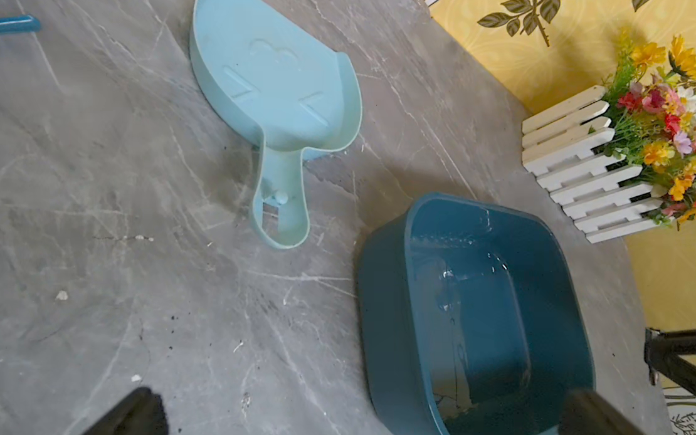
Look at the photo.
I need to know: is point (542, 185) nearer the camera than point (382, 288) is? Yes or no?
No
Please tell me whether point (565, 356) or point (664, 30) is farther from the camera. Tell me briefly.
The more distant is point (664, 30).
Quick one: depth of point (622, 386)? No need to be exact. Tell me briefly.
Point (622, 386) sits about 23 inches away.
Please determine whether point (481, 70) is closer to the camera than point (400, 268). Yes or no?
No
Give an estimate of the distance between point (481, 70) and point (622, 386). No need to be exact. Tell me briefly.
roughly 18 inches
